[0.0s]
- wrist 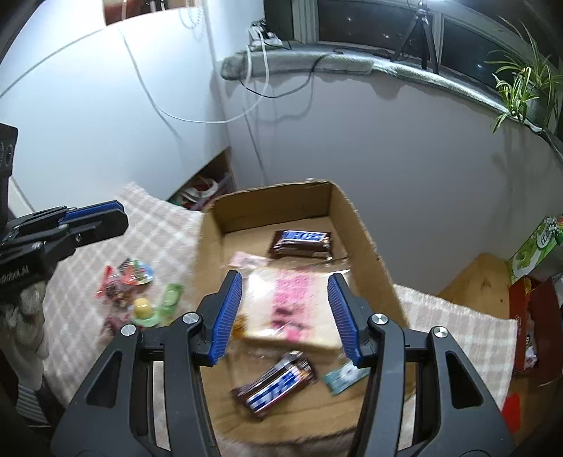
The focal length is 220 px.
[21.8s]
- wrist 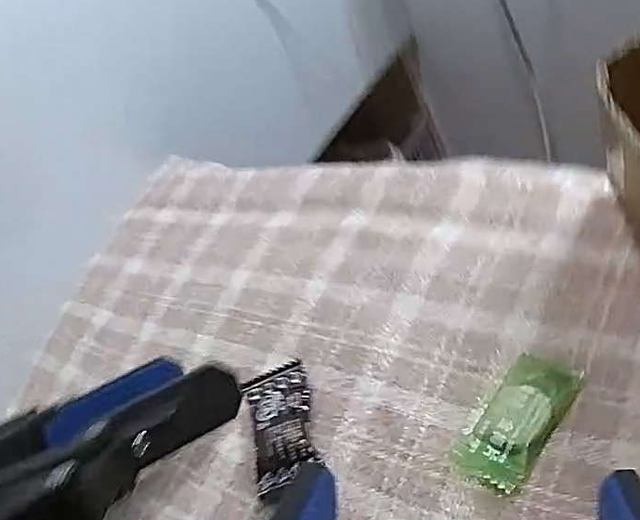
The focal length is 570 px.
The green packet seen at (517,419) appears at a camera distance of 165 mm.
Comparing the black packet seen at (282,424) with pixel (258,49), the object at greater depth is pixel (258,49).
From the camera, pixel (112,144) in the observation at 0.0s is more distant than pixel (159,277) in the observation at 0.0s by 95 mm.
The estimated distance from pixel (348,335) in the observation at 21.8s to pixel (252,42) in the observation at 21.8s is 358 mm.
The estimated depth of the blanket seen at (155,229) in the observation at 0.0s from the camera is 315 mm.
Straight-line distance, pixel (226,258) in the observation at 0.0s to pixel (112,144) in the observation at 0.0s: 390 mm.
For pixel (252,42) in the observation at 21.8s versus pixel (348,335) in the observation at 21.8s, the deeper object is pixel (252,42) in the observation at 21.8s.
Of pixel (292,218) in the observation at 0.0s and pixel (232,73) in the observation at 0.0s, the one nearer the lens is pixel (292,218) in the observation at 0.0s.
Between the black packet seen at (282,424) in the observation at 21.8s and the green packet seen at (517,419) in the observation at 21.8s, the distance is 86 mm.
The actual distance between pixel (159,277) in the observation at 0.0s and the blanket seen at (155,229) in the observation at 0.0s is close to 97 mm.
